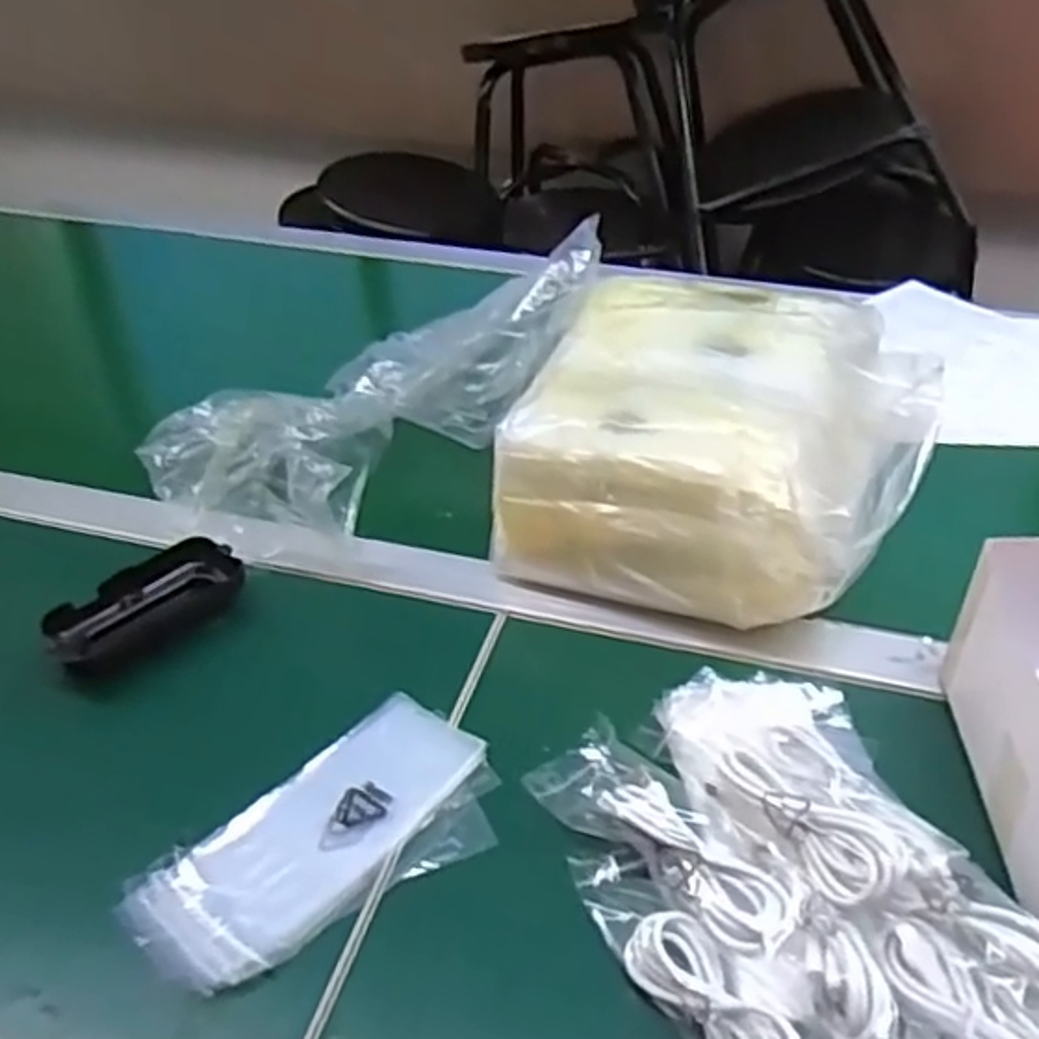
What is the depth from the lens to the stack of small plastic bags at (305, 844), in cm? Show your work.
Edges: (158, 969), (485, 742)
Real span across the view ~ 18.9 cm
Span in the image = sqrt((485 - 158)**2 + (969 - 742)**2) = 398 px
Focal length ~ 1030 px
Depth = focal length * real span / span in the image = 1030 * 18.9 / 398 = 48.9 cm
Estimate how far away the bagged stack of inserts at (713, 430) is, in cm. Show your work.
Edges: (493, 444), (934, 444)
Real span across the view ~ 27.2 cm
Span in the image = 934 - 493 = 441 px
Depth = focal length * real span / span in the image = 1030 * 27.2 / 441 = 63.5 cm
